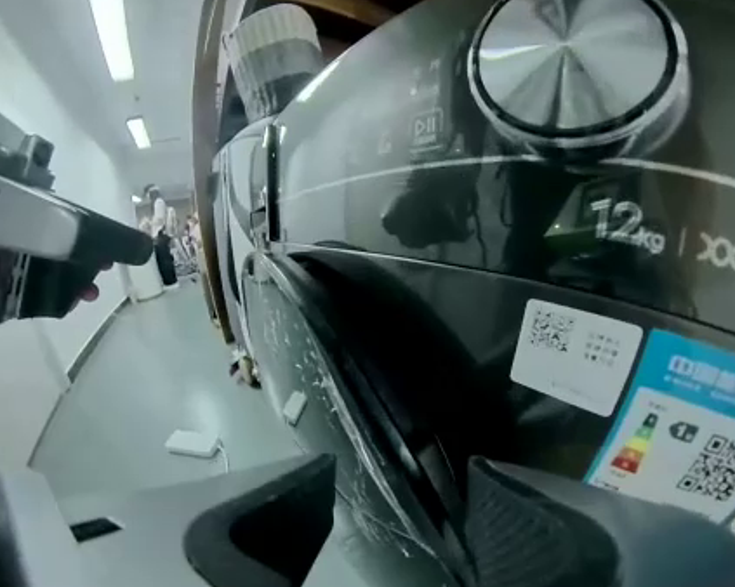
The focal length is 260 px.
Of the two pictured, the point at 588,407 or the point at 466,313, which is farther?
the point at 466,313

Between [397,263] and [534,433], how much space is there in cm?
10.0

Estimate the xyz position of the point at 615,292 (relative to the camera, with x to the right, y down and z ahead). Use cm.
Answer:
(7.1, -0.3, 5.7)

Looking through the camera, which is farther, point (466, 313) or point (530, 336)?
point (466, 313)

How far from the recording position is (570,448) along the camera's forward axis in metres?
0.07

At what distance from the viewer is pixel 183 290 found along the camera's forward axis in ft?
11.08

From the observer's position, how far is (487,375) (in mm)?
96

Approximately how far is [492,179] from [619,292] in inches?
2.22

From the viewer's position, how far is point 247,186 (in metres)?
0.76

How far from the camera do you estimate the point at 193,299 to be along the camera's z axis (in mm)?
2918

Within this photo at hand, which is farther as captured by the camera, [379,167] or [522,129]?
[379,167]

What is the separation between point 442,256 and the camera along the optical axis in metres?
0.11

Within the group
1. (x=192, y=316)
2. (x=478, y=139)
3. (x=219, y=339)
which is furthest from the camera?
(x=192, y=316)

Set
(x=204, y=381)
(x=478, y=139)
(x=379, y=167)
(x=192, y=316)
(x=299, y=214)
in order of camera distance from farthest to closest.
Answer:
(x=192, y=316) → (x=204, y=381) → (x=299, y=214) → (x=379, y=167) → (x=478, y=139)

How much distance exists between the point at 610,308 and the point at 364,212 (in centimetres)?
12.7

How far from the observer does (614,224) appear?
55 mm

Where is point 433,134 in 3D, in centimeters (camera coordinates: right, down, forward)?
(2.5, -6.7, 10.1)

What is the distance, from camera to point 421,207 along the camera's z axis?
115mm

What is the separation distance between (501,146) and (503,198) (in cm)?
1.9

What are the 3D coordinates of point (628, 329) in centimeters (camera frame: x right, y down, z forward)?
(7.5, 0.8, 5.4)

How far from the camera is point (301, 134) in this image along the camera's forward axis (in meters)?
0.21

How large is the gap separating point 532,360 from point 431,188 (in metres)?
0.08

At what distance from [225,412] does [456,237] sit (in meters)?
1.29
